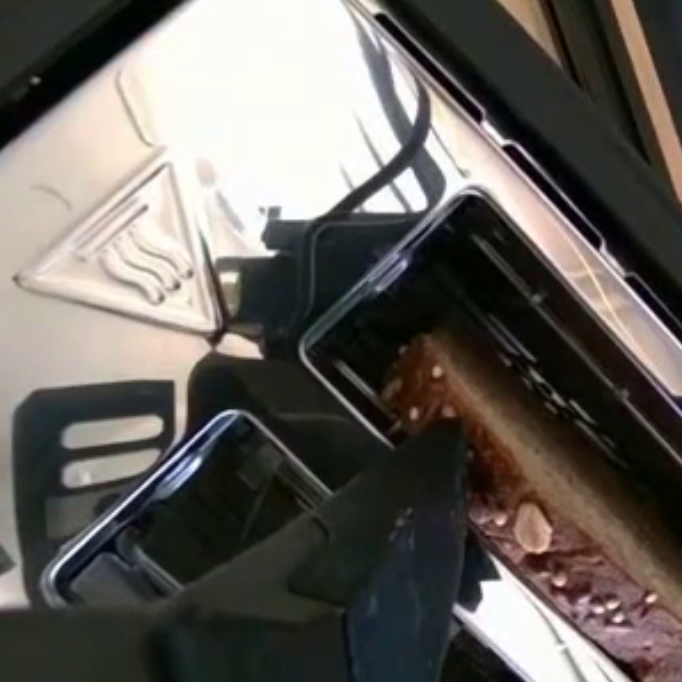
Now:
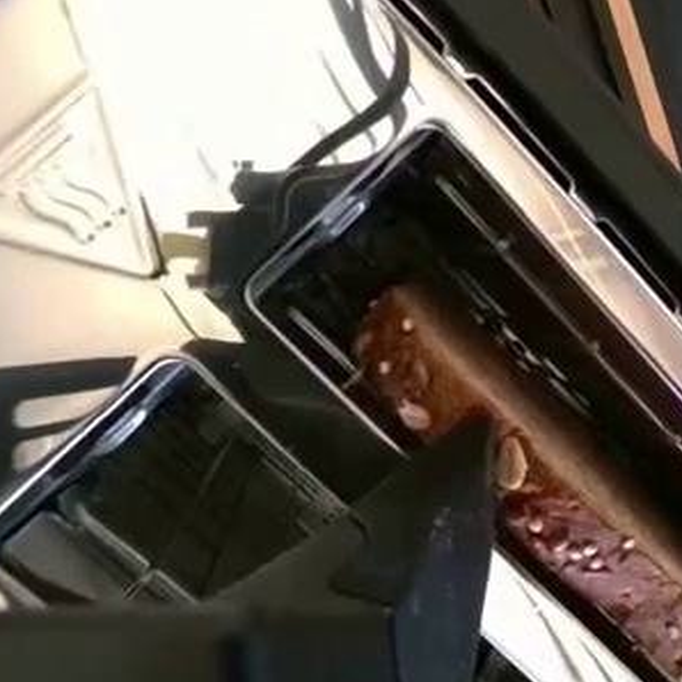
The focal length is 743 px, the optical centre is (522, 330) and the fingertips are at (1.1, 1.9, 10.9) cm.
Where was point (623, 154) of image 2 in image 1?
[647, 209]
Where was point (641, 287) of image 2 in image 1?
[662, 330]
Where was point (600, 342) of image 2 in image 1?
[628, 388]
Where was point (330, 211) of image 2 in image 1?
[377, 270]
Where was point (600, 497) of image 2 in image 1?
[624, 547]
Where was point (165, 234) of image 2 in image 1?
[226, 292]
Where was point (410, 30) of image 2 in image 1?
[449, 100]
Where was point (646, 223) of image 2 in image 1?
[669, 272]
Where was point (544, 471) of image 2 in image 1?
[569, 530]
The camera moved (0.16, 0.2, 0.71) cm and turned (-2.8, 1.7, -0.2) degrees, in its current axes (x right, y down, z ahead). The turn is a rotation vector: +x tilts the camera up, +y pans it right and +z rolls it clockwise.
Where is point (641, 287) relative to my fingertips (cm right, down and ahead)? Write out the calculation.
In image 1: (662, 330)
Lens distortion: small
Without the rotation = (662, 330) rotated by (2.8, -1.7, 0.2) degrees = (640, 294)
Parallax in y = 294 - 287 = 7 px, too small to triangulate
Depth ~ 10.5 cm
Right of the camera = (x - centre x) * depth / focal length = (641 - 522) * 10.5 / 743 = 1.7 cm
Down from the camera = (y - centre y) * depth / focal length = (287 - 330) * 10.5 / 743 = -0.6 cm
Offset = (right, down, depth) - fingertips = (1.7, -0.6, 10.5) - (1.1, 1.9, 10.9) = (0.6, -2.5, -0.4) cm
Would the fingertips close on that exact spot? no
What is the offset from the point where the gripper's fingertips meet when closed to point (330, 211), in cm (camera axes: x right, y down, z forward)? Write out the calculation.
In image 1: (377, 270)
Lens distortion: small
Without the rotation = (377, 270) rotated by (2.8, -1.7, 0.2) degrees = (353, 232)
Parallax in x = 353 - 330 = 23 px
Pixels from centre = 353 - 522 = -169 px
Depth = (focal length * move right - pixels from centre * move ahead) / parallax = (743 * 0.16 - (-169) * 0.71) / 23 = (118.88 - (-119.99)) / 23 = 238.87 / 23 = 10.4 cm
Right of the camera = (x - centre x) * depth / focal length = (330 - 522) * 10.4 / 743 = -2.7 cm
Down from the camera = (y - centre y) * depth / focal length = (211 - 330) * 10.4 / 743 = -1.7 cm
Offset = (right, down, depth) - fingertips = (-2.7, -1.7, 10.4) - (1.1, 1.9, 10.9) = (-3.8, -3.6, -0.5) cm
Would the fingertips close on that exact spot? no
